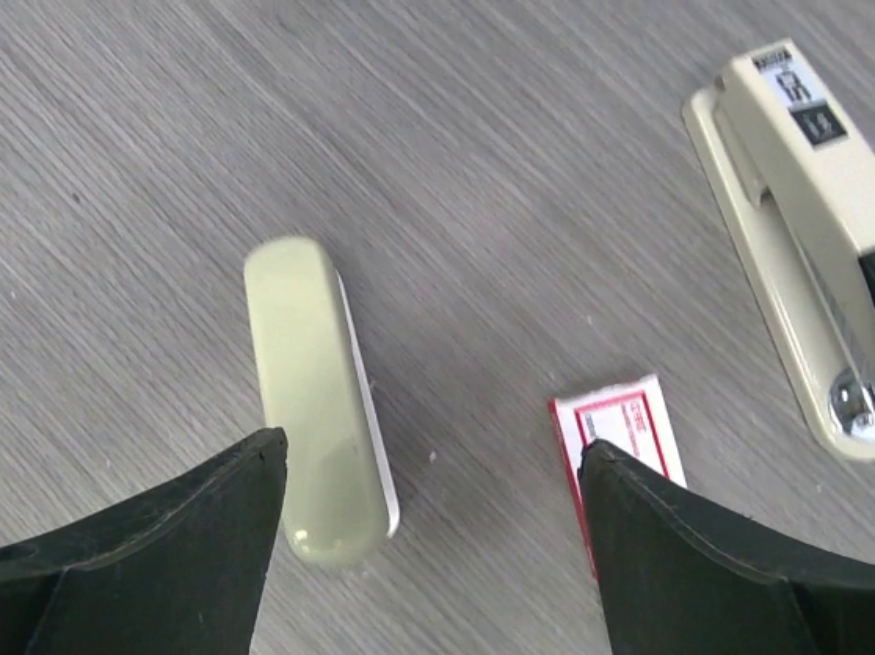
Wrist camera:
**Question:** Which way must you shift to be aligned with the stapler at column 841, row 265: left or right?
**Answer:** right

**Question:** Relative to the gripper, is the small red-and-white box at column 624, row 414 on the left?
**Answer:** no

**Question:** Compute the distance along the gripper's forward axis from the finger tips to the stapler at column 841, row 265.
**Answer:** 3 in

